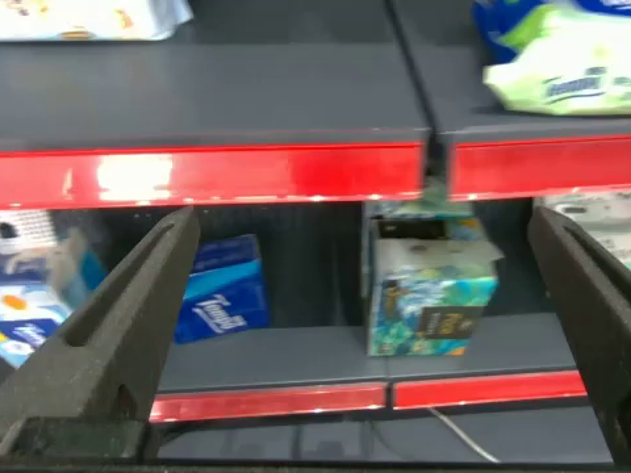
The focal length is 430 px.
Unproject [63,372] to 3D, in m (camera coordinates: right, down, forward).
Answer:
(-0.041, 0.022, 0.073)

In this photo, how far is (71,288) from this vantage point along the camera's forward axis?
0.526m

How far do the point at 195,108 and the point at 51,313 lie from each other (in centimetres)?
36.0

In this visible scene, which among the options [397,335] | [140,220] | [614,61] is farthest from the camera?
[140,220]

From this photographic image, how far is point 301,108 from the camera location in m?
0.313

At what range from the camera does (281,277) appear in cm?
72.0

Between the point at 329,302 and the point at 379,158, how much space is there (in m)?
0.428

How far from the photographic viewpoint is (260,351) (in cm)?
64.1

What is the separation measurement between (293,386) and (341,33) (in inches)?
17.66

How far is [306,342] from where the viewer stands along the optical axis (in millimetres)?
647

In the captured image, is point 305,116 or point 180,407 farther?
point 180,407

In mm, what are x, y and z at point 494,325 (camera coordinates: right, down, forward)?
(272, 135, 652)

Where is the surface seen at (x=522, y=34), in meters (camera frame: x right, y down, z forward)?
(0.147, -0.143, 0.304)

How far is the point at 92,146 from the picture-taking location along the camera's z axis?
293 mm

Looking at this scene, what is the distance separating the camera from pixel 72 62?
368 millimetres

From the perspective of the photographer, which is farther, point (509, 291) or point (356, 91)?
point (509, 291)

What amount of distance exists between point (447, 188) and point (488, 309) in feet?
1.431

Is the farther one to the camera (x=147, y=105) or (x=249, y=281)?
(x=249, y=281)

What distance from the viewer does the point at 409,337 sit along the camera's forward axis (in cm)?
57.6

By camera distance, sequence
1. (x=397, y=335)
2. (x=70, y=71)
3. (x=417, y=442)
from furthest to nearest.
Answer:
(x=417, y=442)
(x=397, y=335)
(x=70, y=71)

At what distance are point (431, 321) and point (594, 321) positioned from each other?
1.529 ft

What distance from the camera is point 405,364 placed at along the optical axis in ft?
2.021

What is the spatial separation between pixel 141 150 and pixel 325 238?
1.626ft
